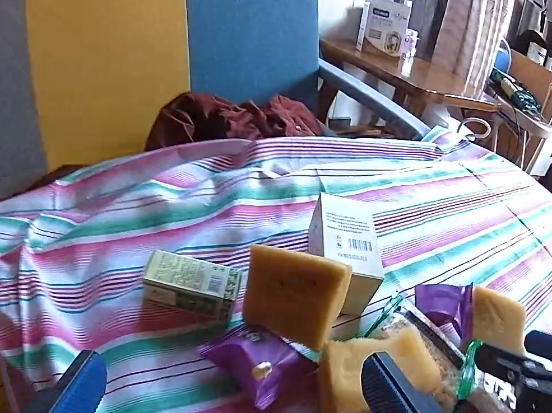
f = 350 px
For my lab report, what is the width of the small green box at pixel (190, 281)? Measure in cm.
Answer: About 3.9 cm across.
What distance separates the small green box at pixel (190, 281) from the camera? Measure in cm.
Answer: Approximately 25.0 cm.
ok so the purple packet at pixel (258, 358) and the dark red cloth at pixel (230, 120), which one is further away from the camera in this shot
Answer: The dark red cloth is the more distant one.
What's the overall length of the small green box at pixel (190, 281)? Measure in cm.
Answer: 7.1 cm.
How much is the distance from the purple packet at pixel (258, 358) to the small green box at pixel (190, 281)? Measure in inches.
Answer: Approximately 3.0 in.
